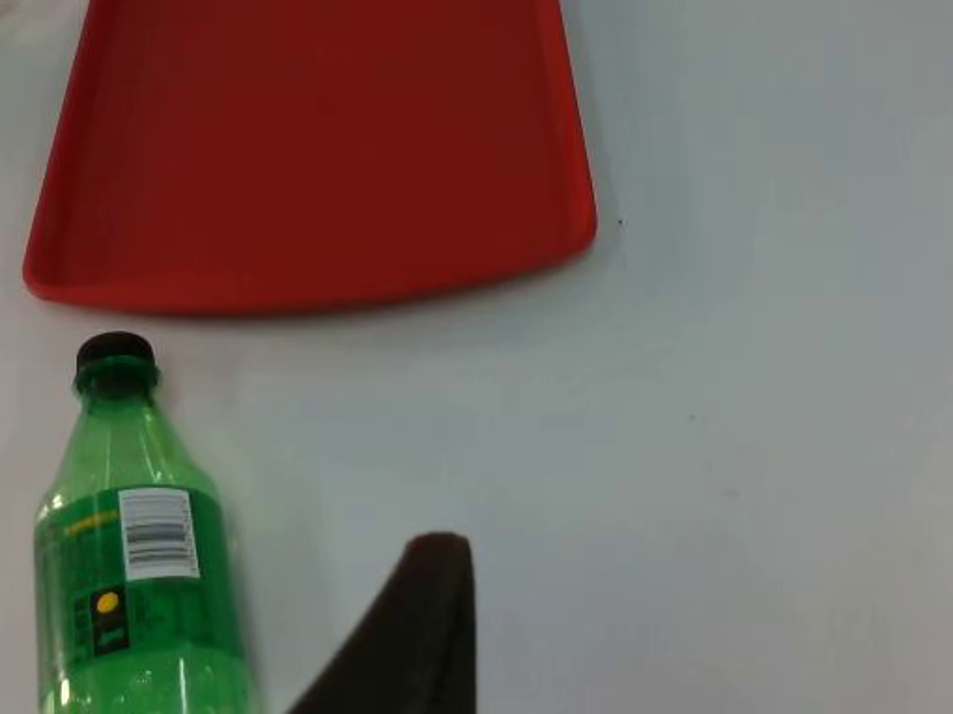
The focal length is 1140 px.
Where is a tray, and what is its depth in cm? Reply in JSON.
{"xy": [311, 62], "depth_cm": 61.6}
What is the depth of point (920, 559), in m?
0.42
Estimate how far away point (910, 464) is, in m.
0.44
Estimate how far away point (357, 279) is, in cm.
50.0
